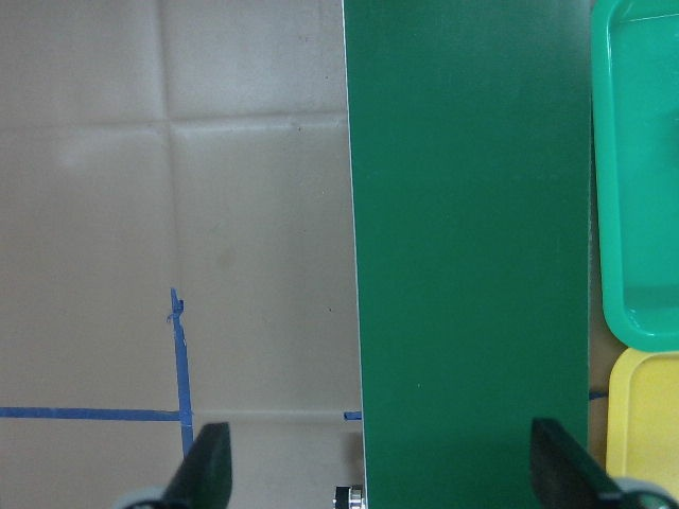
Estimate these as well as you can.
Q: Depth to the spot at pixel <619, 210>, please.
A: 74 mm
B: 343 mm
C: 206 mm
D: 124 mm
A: B
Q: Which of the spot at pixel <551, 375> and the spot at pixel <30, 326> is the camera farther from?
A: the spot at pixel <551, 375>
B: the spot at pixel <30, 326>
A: B
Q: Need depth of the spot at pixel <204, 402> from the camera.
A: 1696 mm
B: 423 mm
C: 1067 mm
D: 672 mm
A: B
